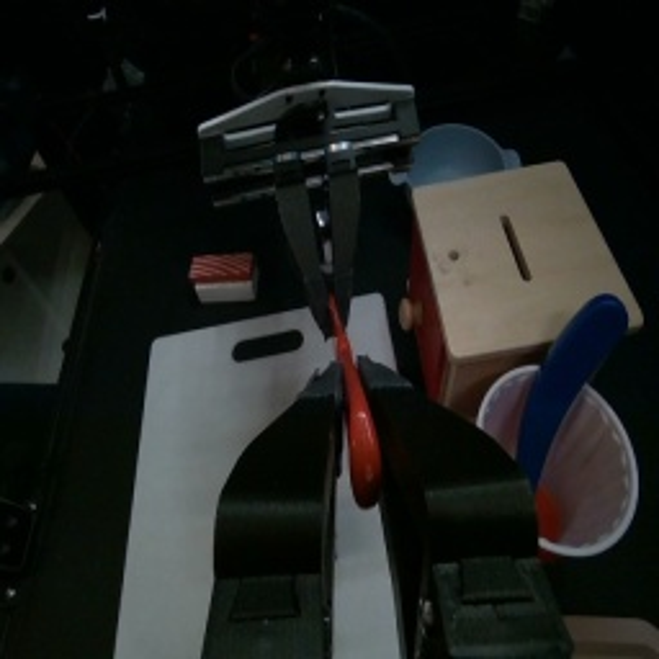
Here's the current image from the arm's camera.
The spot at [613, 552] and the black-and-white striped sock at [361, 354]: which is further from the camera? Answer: Not in the image.
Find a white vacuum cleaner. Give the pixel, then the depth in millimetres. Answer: White vacuum cleaner not found.
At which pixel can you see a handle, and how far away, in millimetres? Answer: [364, 441], 97 mm
